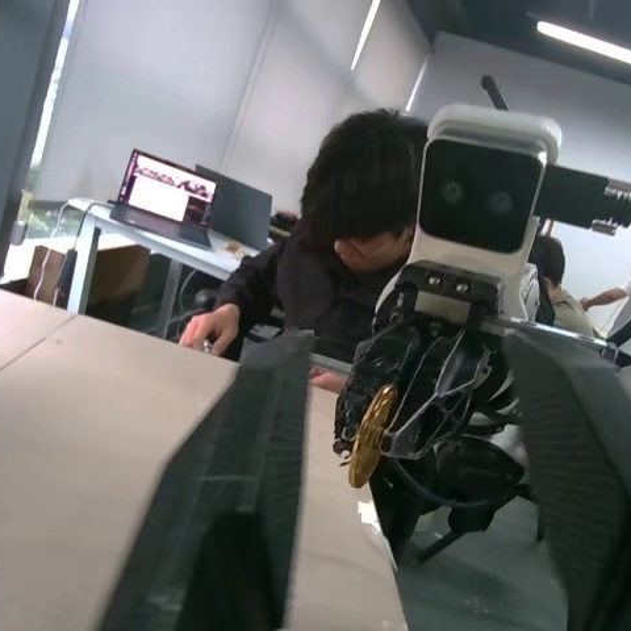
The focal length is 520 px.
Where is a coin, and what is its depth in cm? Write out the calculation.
Pixel: (371, 433)
Opposite edges: (356, 486), (386, 384)
Span in pixels = √((386 - 356)² + (486 - 384)²) = 106 px
True span ≈ 2.8 cm
Depth = focal length × true span / span in pixels = 520 × 2.8 / 106 = 13.7 cm
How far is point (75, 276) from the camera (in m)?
1.468
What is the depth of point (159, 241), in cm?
139.9
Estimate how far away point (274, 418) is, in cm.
7.1
